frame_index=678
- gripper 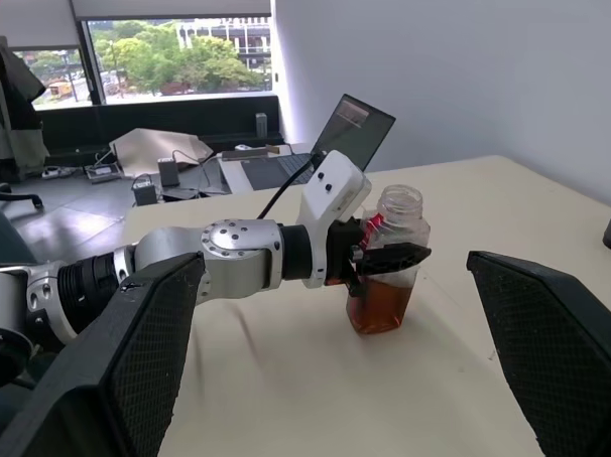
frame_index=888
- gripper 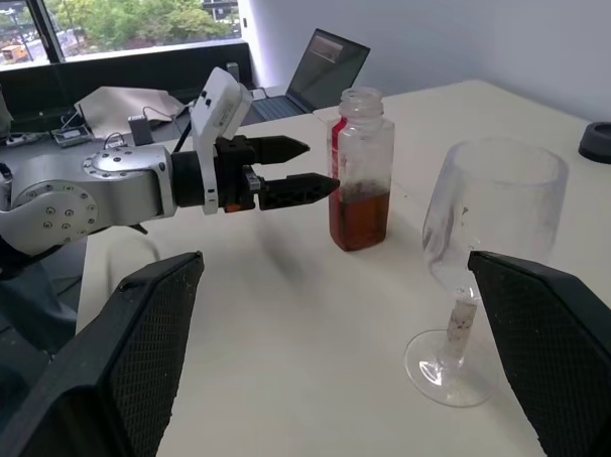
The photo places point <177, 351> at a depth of 3.2 inches.
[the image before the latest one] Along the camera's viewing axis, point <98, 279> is 11.0 inches out.
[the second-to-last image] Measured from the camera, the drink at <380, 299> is 14.8 inches away.
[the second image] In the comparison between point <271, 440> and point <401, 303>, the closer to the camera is point <271, 440>.
